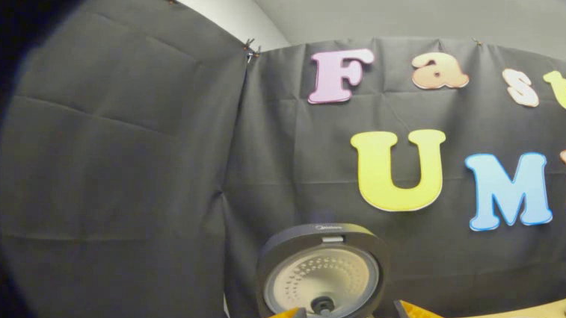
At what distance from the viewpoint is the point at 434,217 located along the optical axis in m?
0.68

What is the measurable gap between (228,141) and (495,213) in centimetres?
117.6

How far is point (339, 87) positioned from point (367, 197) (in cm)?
56.6

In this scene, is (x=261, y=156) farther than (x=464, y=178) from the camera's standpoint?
Yes

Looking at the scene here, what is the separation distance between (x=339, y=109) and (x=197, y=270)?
3.043 feet

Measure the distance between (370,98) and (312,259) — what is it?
812 millimetres

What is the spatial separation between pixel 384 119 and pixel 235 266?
92.1cm

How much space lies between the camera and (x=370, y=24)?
2181 millimetres

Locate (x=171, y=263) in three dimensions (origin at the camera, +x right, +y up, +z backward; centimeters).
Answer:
(-42.8, -38.8, -71.6)

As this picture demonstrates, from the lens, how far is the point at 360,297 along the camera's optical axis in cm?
36.6

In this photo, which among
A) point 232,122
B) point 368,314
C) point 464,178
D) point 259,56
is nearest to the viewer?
point 368,314

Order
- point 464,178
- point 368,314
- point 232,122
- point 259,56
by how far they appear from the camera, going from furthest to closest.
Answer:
1. point 259,56
2. point 232,122
3. point 464,178
4. point 368,314

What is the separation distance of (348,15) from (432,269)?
2.74 m

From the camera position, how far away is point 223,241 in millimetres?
939

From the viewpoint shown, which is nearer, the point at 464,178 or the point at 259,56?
the point at 464,178

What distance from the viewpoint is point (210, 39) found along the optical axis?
42.16 inches

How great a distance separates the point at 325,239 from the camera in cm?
33.5

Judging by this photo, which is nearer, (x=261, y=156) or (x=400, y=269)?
(x=400, y=269)

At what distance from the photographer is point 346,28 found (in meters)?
2.37

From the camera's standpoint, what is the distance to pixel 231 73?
3.919 ft

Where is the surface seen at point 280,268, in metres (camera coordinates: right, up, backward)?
(-0.012, -0.196, -0.346)

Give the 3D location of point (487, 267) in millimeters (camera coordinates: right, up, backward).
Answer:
(706, -431, -525)

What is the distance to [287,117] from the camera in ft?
3.43
